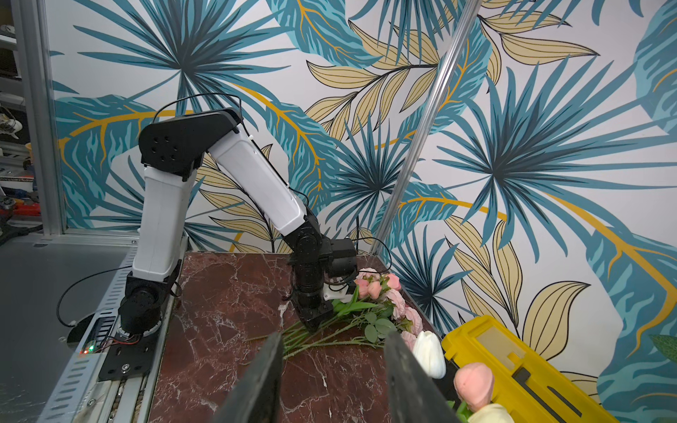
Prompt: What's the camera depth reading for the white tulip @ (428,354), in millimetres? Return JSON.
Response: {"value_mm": 256}

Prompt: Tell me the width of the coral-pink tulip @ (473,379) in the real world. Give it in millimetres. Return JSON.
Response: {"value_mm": 40}

